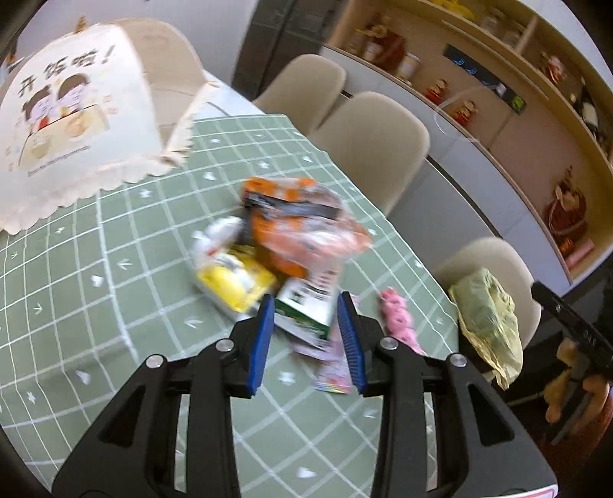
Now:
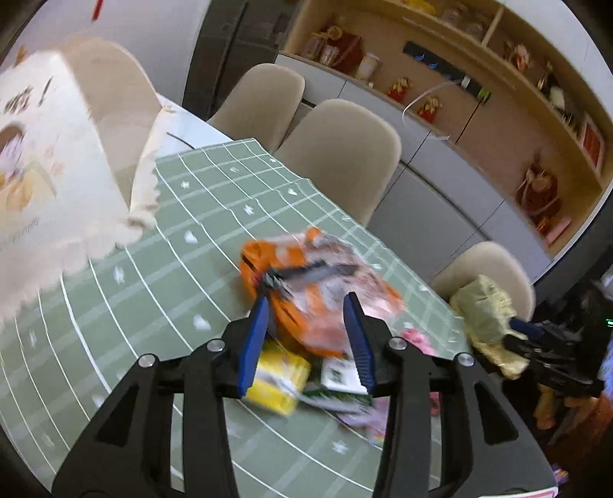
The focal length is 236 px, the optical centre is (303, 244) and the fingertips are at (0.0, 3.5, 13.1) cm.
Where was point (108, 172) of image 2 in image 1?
[152, 119]
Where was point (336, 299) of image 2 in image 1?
[311, 228]
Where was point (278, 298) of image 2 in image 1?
[261, 217]
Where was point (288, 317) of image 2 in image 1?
[267, 235]
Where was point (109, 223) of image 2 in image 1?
[145, 157]
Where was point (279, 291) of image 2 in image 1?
[263, 211]
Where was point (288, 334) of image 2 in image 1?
[264, 252]
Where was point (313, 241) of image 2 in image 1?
[307, 188]
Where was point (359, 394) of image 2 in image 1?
[314, 320]
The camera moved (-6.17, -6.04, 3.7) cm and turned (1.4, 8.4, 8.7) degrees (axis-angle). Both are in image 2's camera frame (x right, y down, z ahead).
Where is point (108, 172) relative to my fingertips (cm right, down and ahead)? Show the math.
In image 1: (152, 119)
Lens distortion: too large to triangulate
Depth by eye ≈ 19.6 cm
Right of the camera ≈ -23.1 cm
Down from the camera ≈ -8.6 cm
Offset = (right, down, depth) - fingertips = (-23.1, -8.6, 19.6) - (0.0, 3.5, 13.1) = (-23.1, -12.1, 6.5) cm
Would the fingertips close on that exact spot? no
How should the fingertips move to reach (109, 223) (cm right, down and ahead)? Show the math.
In image 1: (145, 157)
Lens distortion: too large to triangulate
Depth by eye ≈ 21.1 cm
Right of the camera ≈ -23.5 cm
Down from the camera ≈ -2.5 cm
Offset = (right, down, depth) - fingertips = (-23.5, -2.5, 21.1) - (0.0, 3.5, 13.1) = (-23.5, -6.0, 8.0) cm
Would the fingertips close on that exact spot? no
